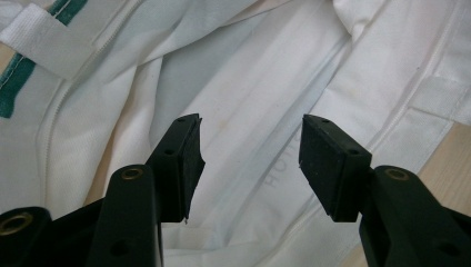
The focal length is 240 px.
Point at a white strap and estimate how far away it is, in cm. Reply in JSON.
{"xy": [37, 36], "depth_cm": 11.5}
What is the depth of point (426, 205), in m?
0.059
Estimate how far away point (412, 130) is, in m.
0.150
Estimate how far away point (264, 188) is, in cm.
15.5
